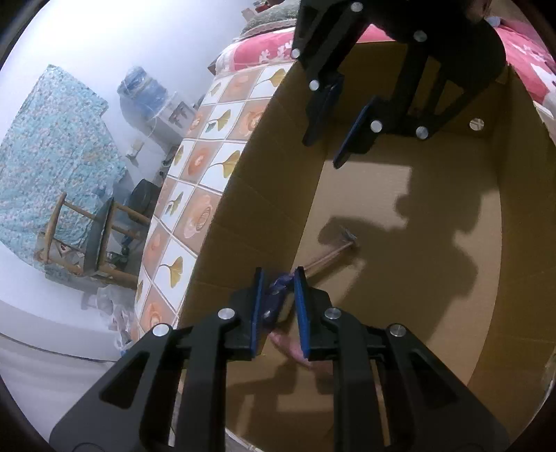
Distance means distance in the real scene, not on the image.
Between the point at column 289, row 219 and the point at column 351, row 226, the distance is 5.9 centimetres.
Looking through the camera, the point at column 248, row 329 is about 7.2 centimetres away.
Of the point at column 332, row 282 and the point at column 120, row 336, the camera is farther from the point at column 120, row 336.
